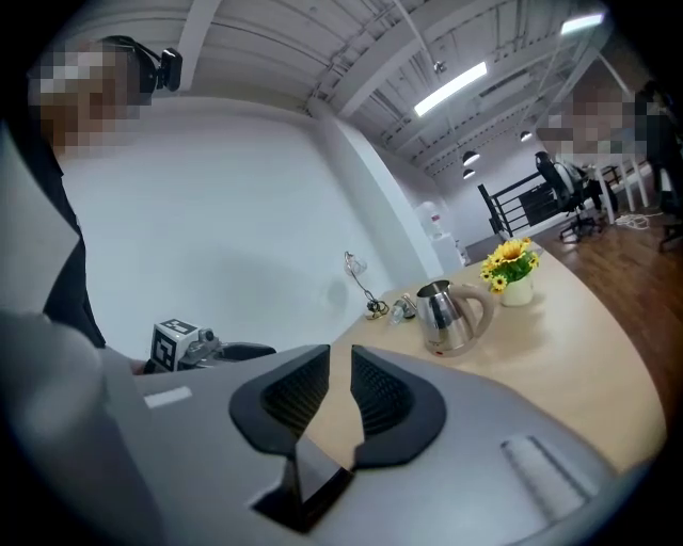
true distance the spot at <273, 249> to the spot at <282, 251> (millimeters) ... 46
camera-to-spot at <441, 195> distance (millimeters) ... 4515
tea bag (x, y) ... No tea bag visible.
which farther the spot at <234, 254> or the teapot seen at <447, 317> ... spot at <234, 254>
